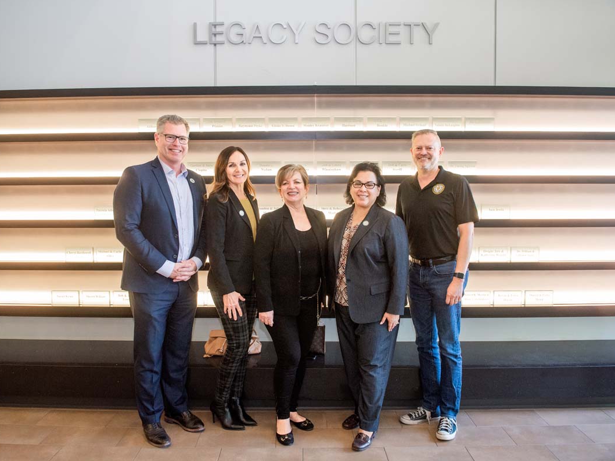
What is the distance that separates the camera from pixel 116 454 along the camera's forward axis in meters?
2.19

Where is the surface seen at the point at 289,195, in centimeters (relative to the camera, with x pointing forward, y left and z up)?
(213, 9, 18)

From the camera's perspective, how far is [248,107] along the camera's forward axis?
3162mm

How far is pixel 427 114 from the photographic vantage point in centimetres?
318

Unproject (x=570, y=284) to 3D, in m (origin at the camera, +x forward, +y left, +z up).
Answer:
(3.29, -2.04, -0.42)

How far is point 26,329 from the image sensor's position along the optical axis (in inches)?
128

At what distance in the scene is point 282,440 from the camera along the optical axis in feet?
7.43

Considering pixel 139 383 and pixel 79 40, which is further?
pixel 79 40

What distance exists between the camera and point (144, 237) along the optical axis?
2.17m

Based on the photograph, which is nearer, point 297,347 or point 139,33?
point 297,347

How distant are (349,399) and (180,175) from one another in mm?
1740

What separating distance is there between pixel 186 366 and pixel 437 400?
1.52 meters

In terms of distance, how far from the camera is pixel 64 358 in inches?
108

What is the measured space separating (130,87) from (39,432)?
239cm

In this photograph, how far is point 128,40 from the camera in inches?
125

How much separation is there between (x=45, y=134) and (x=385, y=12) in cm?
270

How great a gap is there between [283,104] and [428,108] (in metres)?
1.11

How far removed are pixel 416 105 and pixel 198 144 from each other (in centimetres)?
170

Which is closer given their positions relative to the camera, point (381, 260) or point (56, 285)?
point (381, 260)

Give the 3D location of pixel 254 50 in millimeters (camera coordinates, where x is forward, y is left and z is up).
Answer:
(3182, 410, 1393)

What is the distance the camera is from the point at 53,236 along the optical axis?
317cm
